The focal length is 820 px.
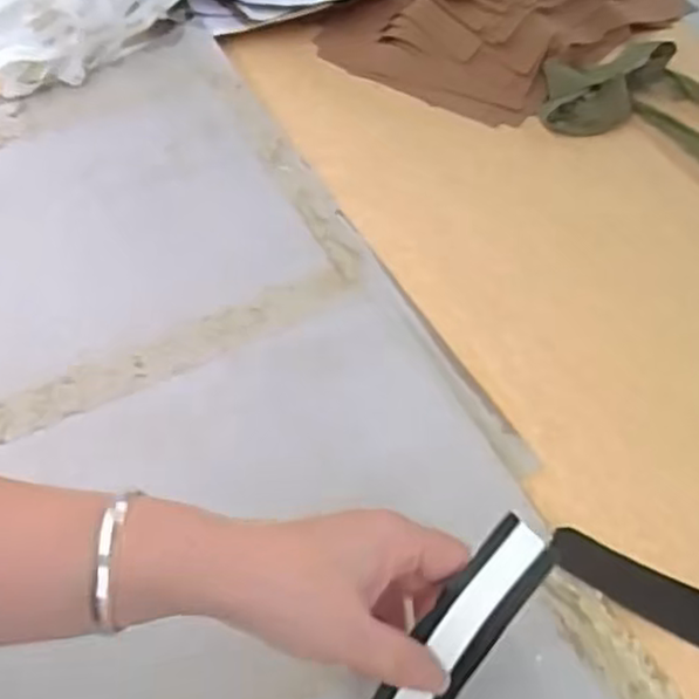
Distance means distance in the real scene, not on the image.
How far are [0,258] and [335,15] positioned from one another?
386 mm

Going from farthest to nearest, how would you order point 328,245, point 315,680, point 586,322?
1. point 328,245
2. point 586,322
3. point 315,680

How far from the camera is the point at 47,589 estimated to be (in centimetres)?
34.1

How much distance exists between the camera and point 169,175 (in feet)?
2.291

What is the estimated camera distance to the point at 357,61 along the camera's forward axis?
2.531ft

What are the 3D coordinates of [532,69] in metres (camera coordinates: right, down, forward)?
(0.163, -0.251, 0.714)

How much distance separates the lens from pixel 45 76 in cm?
73.7

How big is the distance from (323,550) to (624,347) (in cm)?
30.0

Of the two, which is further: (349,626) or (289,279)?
(289,279)

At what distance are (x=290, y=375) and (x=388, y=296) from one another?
96mm

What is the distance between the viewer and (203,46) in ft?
2.562

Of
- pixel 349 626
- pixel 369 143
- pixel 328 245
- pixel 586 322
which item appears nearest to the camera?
pixel 349 626

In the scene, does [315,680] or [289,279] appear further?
[289,279]

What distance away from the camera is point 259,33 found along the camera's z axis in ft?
2.595

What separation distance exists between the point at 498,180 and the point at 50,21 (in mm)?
426

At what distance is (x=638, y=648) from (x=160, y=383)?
0.340m

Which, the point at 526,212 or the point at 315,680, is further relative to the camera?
the point at 526,212

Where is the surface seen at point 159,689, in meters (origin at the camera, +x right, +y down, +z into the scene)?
(-0.100, 0.180, 0.459)

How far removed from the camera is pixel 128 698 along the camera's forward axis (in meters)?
0.458

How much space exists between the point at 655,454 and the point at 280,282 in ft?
0.952

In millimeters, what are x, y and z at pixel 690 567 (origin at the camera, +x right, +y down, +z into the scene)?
(196, 125, 470)

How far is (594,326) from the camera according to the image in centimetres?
57.5

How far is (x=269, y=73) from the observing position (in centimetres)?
77.6
